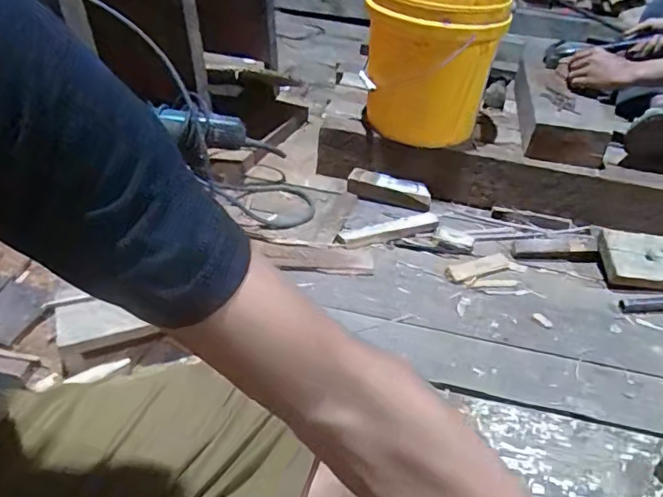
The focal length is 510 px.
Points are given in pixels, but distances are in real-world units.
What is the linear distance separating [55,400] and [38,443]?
0.04m

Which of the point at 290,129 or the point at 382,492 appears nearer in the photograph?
the point at 382,492

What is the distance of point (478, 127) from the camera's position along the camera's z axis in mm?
1087

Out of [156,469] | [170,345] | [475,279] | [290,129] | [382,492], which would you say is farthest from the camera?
[290,129]

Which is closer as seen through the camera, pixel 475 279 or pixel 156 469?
pixel 156 469

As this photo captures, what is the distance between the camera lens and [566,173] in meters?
0.95

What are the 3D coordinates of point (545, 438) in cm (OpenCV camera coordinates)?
(28.5, 25.4, 64.4)

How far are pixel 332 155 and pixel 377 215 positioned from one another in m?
0.20

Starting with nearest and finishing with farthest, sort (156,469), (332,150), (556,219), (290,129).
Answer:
1. (156,469)
2. (556,219)
3. (332,150)
4. (290,129)

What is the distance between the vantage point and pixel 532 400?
2.249 feet

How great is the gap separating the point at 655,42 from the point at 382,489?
1239 millimetres

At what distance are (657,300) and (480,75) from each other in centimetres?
51.8

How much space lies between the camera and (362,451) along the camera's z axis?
0.27 meters

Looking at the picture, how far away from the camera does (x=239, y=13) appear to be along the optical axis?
1.26 m

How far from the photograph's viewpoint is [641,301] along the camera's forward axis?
834 mm

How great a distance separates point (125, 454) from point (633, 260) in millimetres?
856

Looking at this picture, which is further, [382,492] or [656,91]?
[656,91]

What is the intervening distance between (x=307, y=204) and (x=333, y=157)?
0.477ft

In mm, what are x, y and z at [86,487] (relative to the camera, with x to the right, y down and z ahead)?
(-184, 182, 395)

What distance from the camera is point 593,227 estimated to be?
0.98 m

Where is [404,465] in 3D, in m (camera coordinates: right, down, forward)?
(0.040, 0.116, 0.264)

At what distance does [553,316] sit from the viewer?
0.81 meters

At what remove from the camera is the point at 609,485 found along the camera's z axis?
1.957 ft
